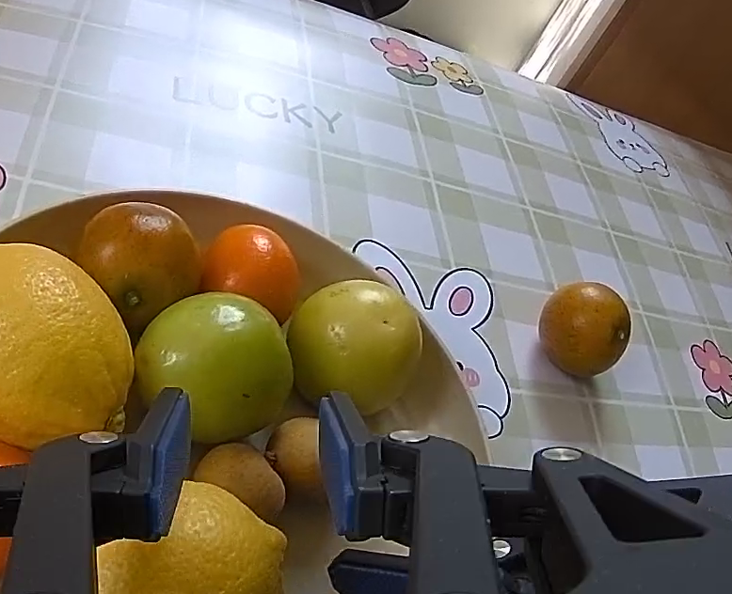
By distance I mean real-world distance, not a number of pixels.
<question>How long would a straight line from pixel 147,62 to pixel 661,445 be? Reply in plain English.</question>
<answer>A straight line from pixel 147,62 to pixel 661,445 would be 32.1 cm long.</answer>
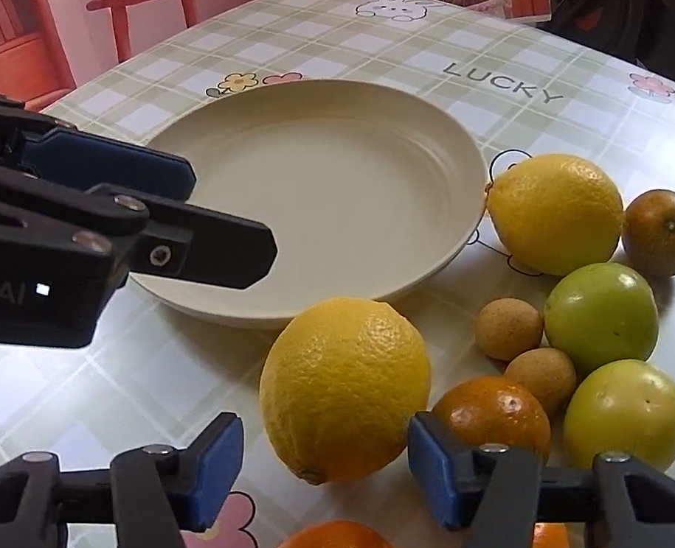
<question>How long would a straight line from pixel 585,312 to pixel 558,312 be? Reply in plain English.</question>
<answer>A straight line from pixel 585,312 to pixel 558,312 would be 1.1 cm long.</answer>
